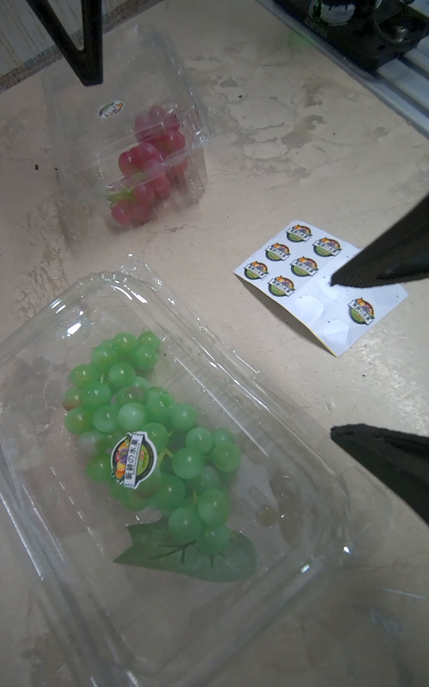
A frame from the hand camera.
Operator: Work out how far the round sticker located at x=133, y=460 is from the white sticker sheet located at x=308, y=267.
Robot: 19.3 centimetres
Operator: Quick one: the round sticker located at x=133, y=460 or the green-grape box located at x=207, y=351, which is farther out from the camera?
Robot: The green-grape box
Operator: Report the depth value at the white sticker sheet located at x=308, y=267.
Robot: 20.6 centimetres
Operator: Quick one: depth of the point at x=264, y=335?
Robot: 20.6 centimetres
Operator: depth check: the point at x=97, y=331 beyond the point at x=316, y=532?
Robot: Yes
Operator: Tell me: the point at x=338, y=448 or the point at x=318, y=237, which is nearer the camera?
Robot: The point at x=338, y=448
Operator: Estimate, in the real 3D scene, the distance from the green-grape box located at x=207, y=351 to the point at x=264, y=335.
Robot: 4.8 centimetres
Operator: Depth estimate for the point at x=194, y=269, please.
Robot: 23.5 centimetres
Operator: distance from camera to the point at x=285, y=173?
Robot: 24.4 centimetres
